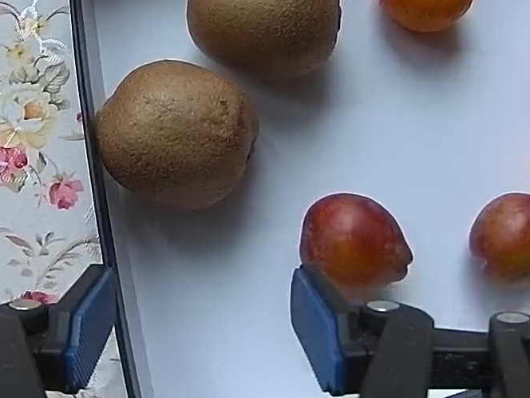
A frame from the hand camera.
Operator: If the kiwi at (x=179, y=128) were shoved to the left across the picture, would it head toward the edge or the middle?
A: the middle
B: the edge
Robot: B
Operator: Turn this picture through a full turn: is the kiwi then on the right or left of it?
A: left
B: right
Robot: A
